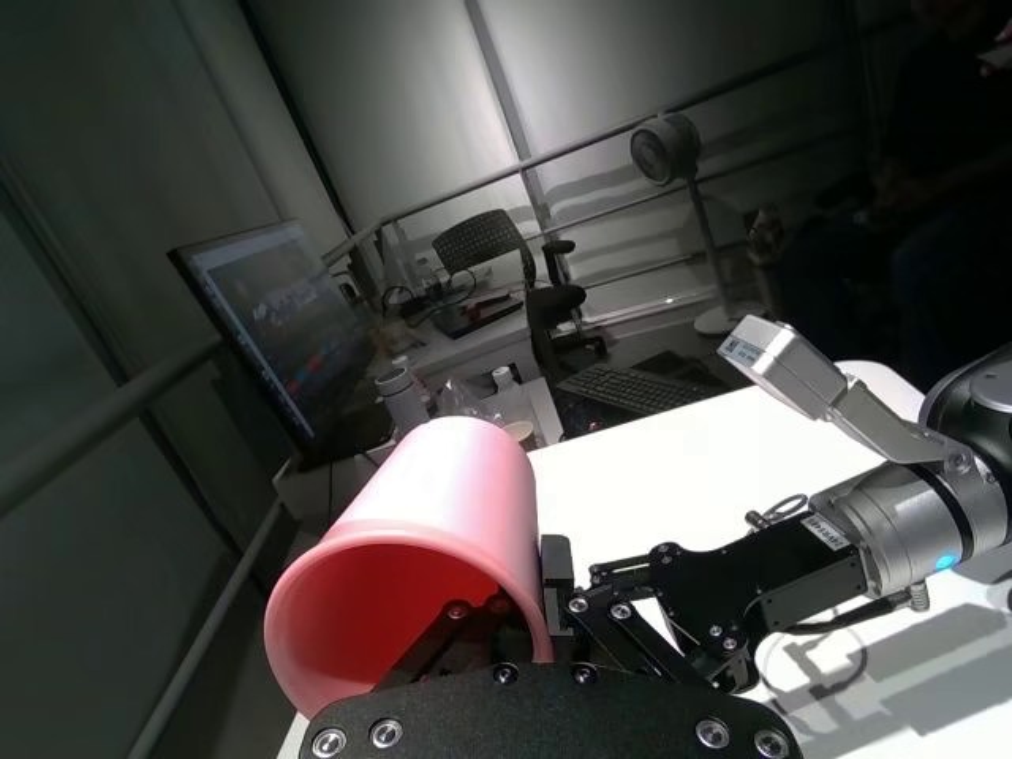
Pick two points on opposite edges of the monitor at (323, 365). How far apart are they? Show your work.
Physical size ≈ 46.5 cm
Edge pixels: (235, 236), (375, 441)
Size in pixels = √((375 - 235)² + (441 - 236)²) = 248 px
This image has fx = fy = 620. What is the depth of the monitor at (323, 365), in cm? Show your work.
Depth = focal length × physical size / size in pixels = 620 × 46.5 / 248 = 116.2 cm
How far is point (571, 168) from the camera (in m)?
3.112
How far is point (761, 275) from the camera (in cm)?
259.8
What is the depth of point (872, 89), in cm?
267.4
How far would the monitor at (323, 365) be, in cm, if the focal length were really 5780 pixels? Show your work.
Depth = focal length × physical size / size in pixels = 5780 × 46.5 / 248 = 1083.8 cm
